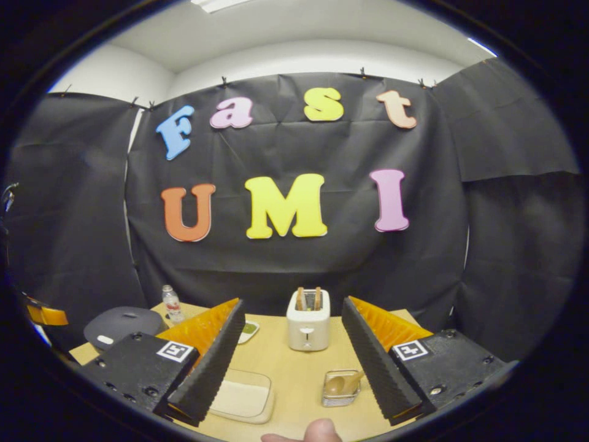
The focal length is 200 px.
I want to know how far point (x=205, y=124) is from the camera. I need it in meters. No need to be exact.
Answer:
About 0.89 m.
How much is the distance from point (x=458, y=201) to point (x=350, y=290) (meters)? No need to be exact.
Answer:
About 0.77 m.
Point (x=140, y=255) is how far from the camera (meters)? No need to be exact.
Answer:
About 0.88 m.
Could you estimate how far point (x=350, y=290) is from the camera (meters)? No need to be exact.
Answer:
About 0.84 m.
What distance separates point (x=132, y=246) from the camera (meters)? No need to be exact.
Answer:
About 0.86 m.
